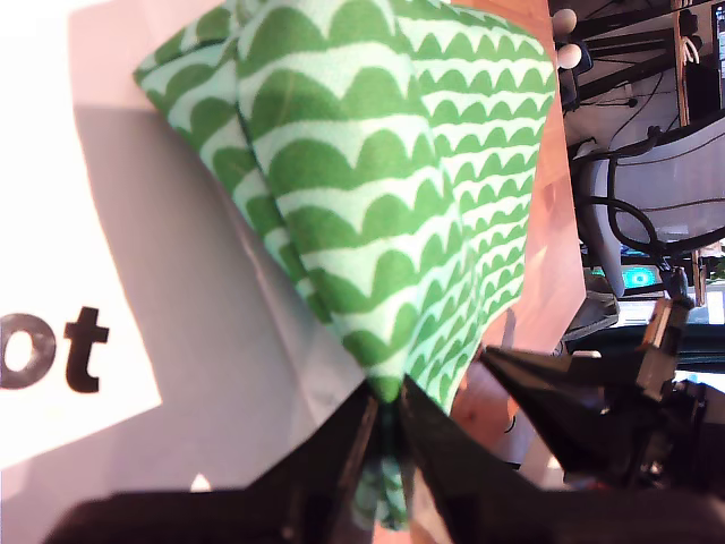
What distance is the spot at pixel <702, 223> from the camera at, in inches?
75.2 inches
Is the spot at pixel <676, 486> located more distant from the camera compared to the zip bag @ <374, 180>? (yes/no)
yes
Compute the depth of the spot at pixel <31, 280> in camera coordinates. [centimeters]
11.0 centimeters
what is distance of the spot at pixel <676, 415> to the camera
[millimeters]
262 millimeters
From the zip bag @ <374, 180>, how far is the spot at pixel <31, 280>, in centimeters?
7.7 centimeters
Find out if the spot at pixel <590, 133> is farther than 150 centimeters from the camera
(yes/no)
yes
